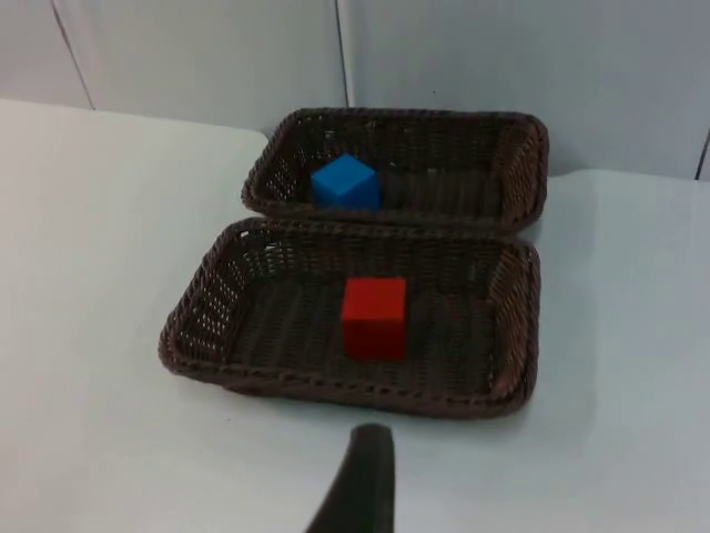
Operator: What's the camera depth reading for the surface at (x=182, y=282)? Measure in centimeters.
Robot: Roughly 68.3cm from the viewpoint.
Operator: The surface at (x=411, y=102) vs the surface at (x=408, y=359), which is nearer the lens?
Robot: The surface at (x=408, y=359) is closest.
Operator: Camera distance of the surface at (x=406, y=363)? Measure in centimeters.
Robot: Depth: 55.6cm.
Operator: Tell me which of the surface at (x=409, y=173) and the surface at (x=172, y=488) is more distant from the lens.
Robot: The farther one is the surface at (x=409, y=173).
